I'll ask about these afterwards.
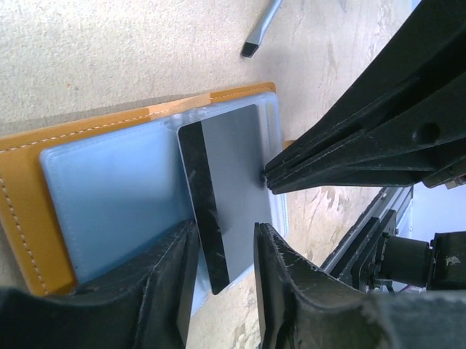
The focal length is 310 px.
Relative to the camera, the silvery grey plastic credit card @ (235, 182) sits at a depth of 15.8 centimeters.
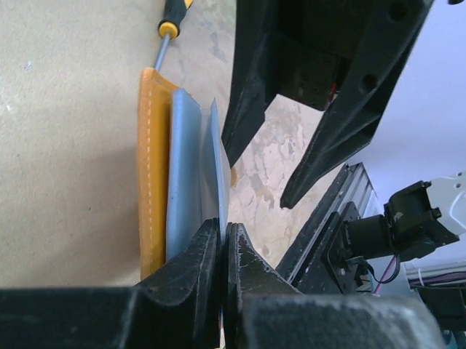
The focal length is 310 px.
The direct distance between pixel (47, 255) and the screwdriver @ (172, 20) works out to 23.4 centimeters.
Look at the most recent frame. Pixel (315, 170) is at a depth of 17.8 centimeters.
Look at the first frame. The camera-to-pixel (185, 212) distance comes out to 14.0 centimeters.
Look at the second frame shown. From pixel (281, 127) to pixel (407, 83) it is 35.4 centimeters.
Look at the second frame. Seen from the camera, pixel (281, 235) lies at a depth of 36.5 centimeters.
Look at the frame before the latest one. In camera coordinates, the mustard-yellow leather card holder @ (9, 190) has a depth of 8.9 centimeters.
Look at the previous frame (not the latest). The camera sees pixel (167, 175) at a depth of 13.0 centimeters.
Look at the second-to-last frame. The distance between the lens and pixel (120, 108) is 12.3 centimeters.
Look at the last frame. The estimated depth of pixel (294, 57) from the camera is 20.2 centimeters.
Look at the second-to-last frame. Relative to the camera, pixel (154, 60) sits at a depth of 13.3 centimeters.
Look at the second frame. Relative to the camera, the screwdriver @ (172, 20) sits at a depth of 29.9 centimeters.
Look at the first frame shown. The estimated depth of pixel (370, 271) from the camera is 40.6 centimeters.
